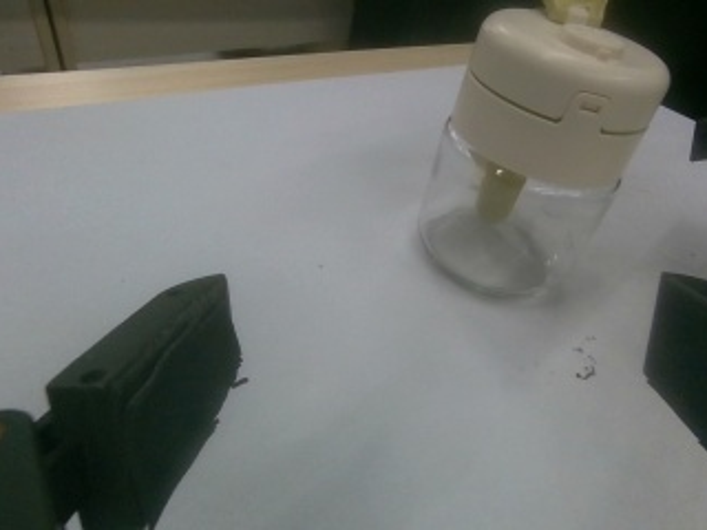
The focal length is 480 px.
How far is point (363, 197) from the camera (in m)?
0.279
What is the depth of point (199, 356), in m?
0.075
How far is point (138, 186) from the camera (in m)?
0.245
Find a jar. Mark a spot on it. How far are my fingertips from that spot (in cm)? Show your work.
Where the fingertips would meet: pixel (437, 292), depth ≈ 11.2 cm
Jar: pixel (564, 85), depth ≈ 16.7 cm
Ahead = object depth - fingertip depth = 16.7 - 11.2 = 5.5 cm
Right of the fingertips ≈ 5.0 cm
Down from the fingertips ≈ -7.0 cm
Distance = √(ahead² + right² + down²) = √(5.5² + 5.0² + (-7.0)²) = 10.2 cm
